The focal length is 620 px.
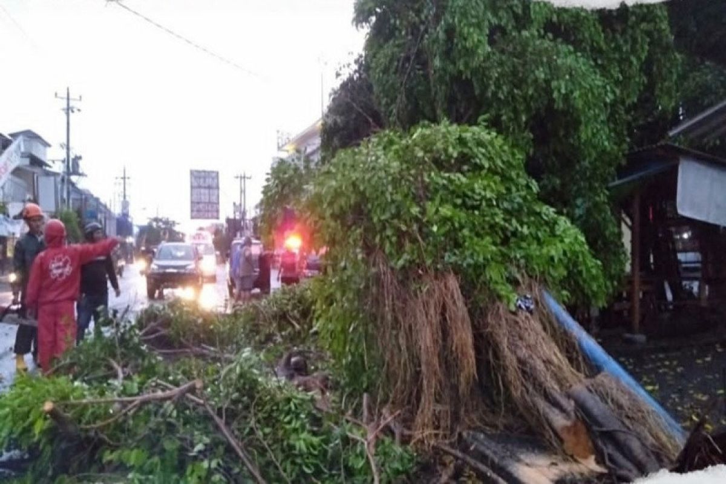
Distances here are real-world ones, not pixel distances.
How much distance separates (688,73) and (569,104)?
2.95m

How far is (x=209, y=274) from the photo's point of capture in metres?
22.6

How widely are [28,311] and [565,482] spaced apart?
218 inches

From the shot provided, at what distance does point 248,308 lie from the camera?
7.96m

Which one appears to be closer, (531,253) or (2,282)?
(531,253)

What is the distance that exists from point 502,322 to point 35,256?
4.94 meters

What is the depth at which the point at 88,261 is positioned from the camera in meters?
6.36

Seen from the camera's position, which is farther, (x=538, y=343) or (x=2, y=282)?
(x=2, y=282)

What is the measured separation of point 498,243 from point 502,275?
0.33m

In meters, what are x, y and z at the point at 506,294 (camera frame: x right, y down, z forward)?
(1.03, 0.38, 4.49)

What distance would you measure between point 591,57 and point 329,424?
242 inches

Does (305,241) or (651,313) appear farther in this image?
(651,313)

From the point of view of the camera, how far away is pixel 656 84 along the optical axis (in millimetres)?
8711

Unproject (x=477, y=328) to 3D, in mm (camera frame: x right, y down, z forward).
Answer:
(846, 639, 4633)

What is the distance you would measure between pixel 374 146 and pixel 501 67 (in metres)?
3.12

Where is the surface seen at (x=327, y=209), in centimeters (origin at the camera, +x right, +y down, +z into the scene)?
(-28, -26, 489)

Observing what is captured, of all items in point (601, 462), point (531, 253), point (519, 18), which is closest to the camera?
point (601, 462)

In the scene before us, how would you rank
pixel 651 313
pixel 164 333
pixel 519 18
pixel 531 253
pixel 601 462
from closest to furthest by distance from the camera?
pixel 601 462
pixel 531 253
pixel 164 333
pixel 519 18
pixel 651 313

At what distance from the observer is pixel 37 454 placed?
4012 mm

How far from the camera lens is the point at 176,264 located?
1853cm

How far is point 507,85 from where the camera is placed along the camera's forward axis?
743 centimetres

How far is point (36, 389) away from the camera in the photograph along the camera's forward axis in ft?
12.0

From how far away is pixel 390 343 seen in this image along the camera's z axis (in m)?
4.54
